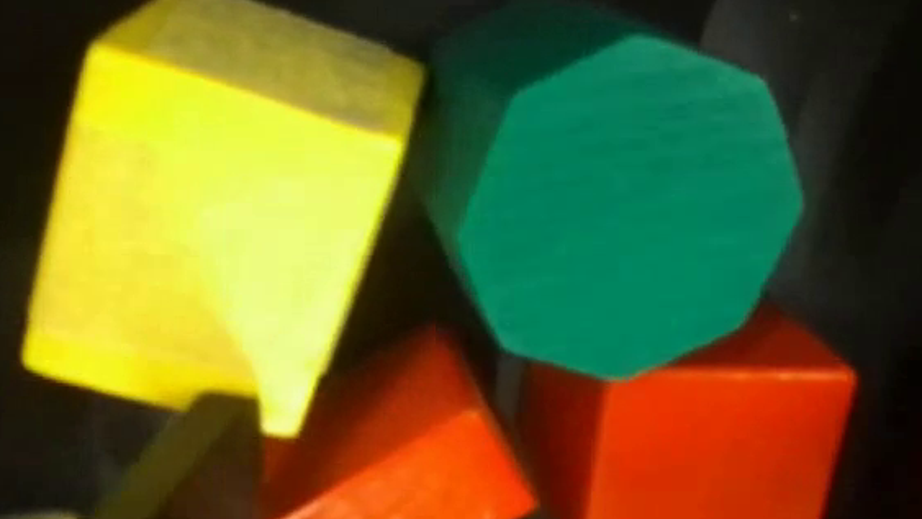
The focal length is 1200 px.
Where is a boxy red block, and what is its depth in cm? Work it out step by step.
Location: (680, 455)
Edge pixels: (525, 437), (842, 431)
Size in the image = √((842 − 525)² + (437 − 431)²) = 317 px
Real size ≈ 4.1 cm
Distance from the camera = focal length × real size ÷ size in the image = 1200 × 4.1 ÷ 317 = 15.5 cm
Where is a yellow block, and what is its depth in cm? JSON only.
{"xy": [244, 112], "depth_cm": 12.3}
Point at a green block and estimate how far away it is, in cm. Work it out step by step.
Location: (608, 185)
Edge pixels: (519, 354), (659, 33)
Size in the image = √((659 − 519)² + (354 − 33)²) = 350 px
Real size ≈ 3.7 cm
Distance from the camera = focal length × real size ÷ size in the image = 1200 × 3.7 ÷ 350 = 12.7 cm
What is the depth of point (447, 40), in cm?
15.5
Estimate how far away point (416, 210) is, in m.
0.167
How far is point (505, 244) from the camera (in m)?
0.129
